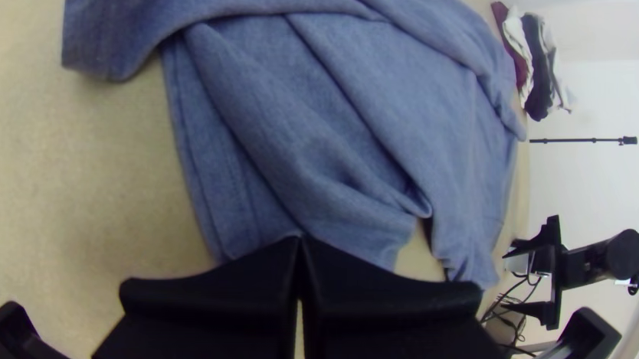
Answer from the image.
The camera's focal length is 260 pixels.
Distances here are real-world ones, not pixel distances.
Going straight from the spot at pixel [135, 189] to the spot at pixel [90, 221] covers 2.6 centimetres.
A straight line from the spot at pixel [445, 93] to the spot at pixel [132, 66] would be 24.1 centimetres long.
Comparing the spot at pixel [445, 93] and the spot at pixel [278, 97], the more distant object is the spot at pixel [445, 93].
The z-distance from the camera to the spot at pixel [132, 66] is 8.1 centimetres.
The spot at pixel [90, 221] appears at a camera distance of 7.9 centimetres.
The spot at pixel [278, 97] and the spot at pixel [142, 262] sit about 9.3 centimetres from each other.
